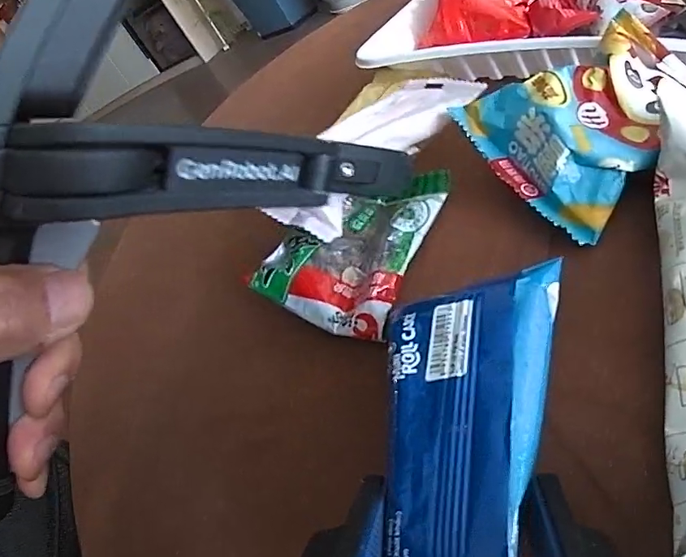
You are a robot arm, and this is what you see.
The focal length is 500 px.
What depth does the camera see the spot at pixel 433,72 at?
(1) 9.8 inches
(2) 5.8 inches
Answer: (1) 9.8 inches
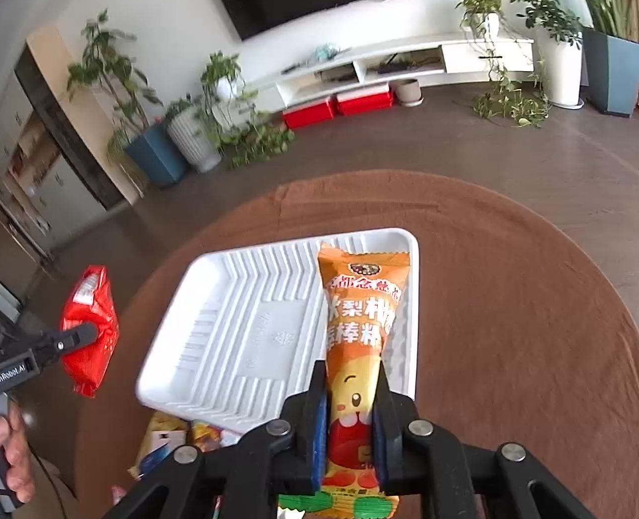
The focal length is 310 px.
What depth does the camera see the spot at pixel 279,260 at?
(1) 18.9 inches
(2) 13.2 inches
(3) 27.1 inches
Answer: (2) 13.2 inches
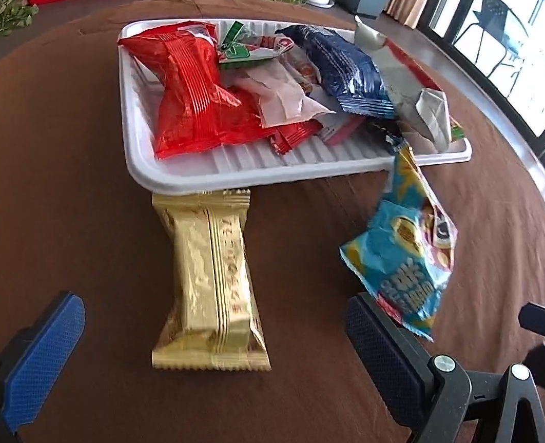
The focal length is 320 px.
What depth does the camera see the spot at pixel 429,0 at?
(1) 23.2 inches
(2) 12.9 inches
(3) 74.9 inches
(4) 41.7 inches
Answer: (3) 74.9 inches
